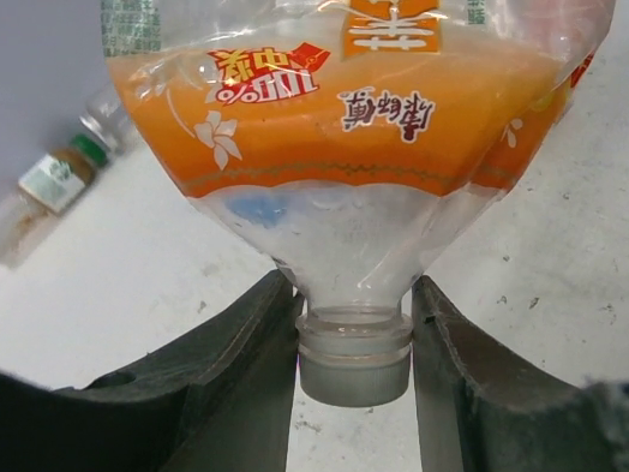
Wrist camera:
Q1. Looking at this photo, is the point at (193, 25) or the point at (587, 376) farther from where the picture was taken?
Options: the point at (193, 25) | the point at (587, 376)
A1. the point at (587, 376)

Q2. Which is nearer to us in this shot, the point at (415, 155) or the point at (359, 447)?
Options: the point at (415, 155) | the point at (359, 447)
A2. the point at (415, 155)

Q3. Need depth of the point at (287, 269) from the camera.
Options: 12.7 centimeters | 6.9 centimeters
A3. 12.7 centimeters

Q4. Please tell me the depth of the point at (7, 233) as seen from the camera.
Options: 61.0 centimeters | 42.2 centimeters | 29.2 centimeters | 20.2 centimeters
A4. 61.0 centimeters

